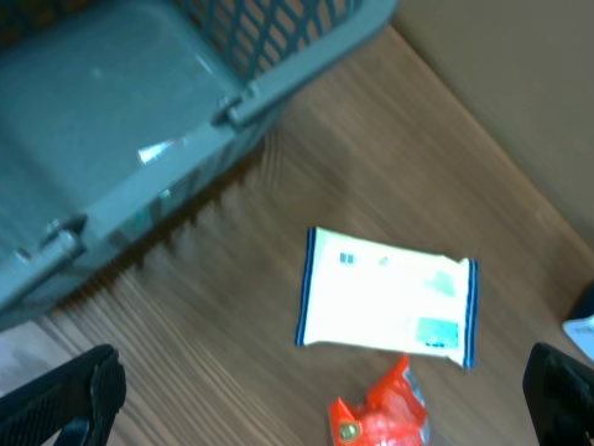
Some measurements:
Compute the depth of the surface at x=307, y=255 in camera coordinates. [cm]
Looking through the camera, the surface at x=307, y=255 is about 48.7 centimeters away.

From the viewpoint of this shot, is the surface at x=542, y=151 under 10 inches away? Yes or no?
no

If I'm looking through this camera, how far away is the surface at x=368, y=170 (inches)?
The camera is separated from the surface at x=368, y=170 by 21.1 inches.

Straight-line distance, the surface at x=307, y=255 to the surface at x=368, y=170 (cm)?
The real-world distance between the surface at x=307, y=255 and the surface at x=368, y=170 is approximately 14.7 centimeters.

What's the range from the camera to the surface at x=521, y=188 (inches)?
From where the picture was taken, the surface at x=521, y=188 is about 23.3 inches away.

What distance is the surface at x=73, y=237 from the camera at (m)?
The depth of the surface at x=73, y=237 is 0.176 meters.

